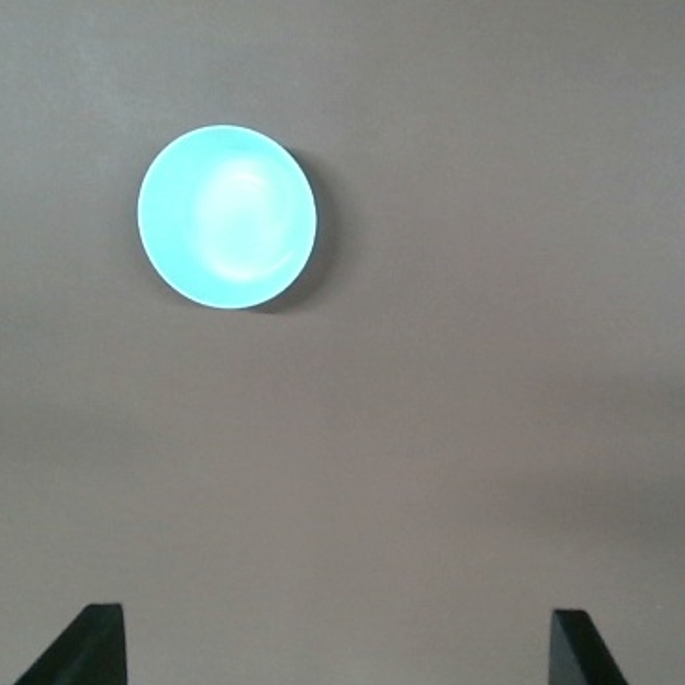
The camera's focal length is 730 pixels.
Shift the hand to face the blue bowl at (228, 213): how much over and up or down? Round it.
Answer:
Left 10 cm / up 12 cm.
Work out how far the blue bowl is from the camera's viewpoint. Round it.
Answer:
Approx. 52 cm.
